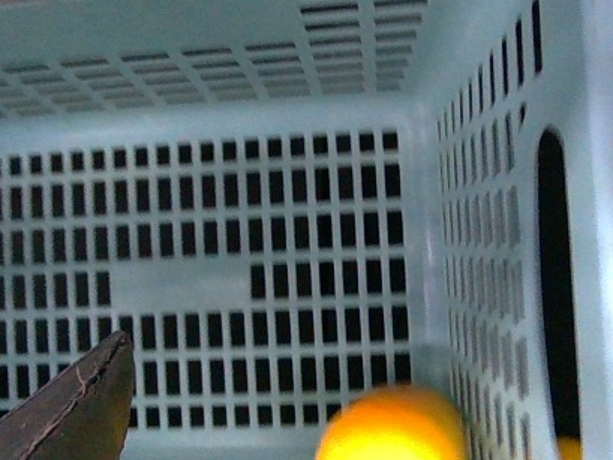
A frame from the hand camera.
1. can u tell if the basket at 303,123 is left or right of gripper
Left.
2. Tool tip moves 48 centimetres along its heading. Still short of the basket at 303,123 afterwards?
No.
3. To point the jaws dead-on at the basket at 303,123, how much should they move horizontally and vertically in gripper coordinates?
Left: 2.4 centimetres, down: 5.9 centimetres.
